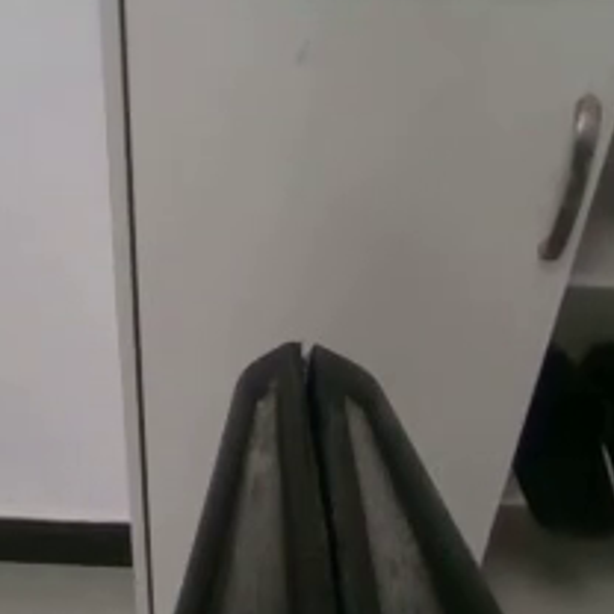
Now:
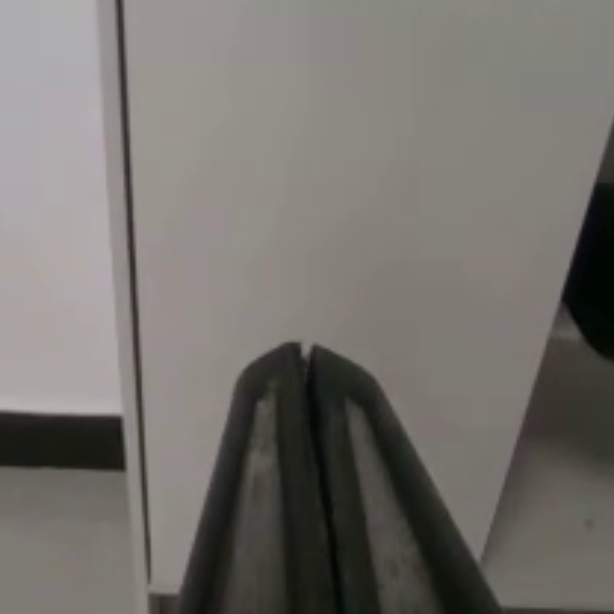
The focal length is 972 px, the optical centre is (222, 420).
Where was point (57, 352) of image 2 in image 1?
[72, 471]
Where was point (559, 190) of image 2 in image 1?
[497, 424]
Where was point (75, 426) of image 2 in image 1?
[86, 532]
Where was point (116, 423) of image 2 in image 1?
[124, 527]
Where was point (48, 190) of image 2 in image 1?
[66, 343]
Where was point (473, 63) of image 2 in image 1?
[423, 339]
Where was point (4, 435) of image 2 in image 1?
[23, 538]
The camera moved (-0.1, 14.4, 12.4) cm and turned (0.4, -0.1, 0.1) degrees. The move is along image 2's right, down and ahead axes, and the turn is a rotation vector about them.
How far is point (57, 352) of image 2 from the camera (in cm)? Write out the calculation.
In image 1: (72, 471)
Lens distortion: small
Without the rotation = (72, 471) rotated by (-0.4, 0.1, -0.1) degrees = (74, 478)
Disparity in y = 478 − 352 = 126 px
Pixels from centre = 478 − 420 = 58 px
Depth = (focal length × move down − pixels from centre × move ahead) / disparity = (972 × 14.4 − 58 × 12.4) / 126 = (13996.8 − 719.2) / 126 = 13277.6 / 126 = 105.4 cm
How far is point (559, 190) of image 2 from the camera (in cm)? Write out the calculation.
In image 1: (497, 424)
Lens distortion: small
Without the rotation = (497, 424) rotated by (-0.4, 0.1, -0.1) degrees = (499, 430)
Disparity in y = 430 − 190 = 240 px
Pixels from centre = 430 − 420 = 10 px
Depth = (focal length × move down − pixels from centre × move ahead) / disparity = (972 × 14.4 − 10 × 12.4) / 240 = (13996.8 − 124) / 240 = 13872.8 / 240 = 57.8 cm
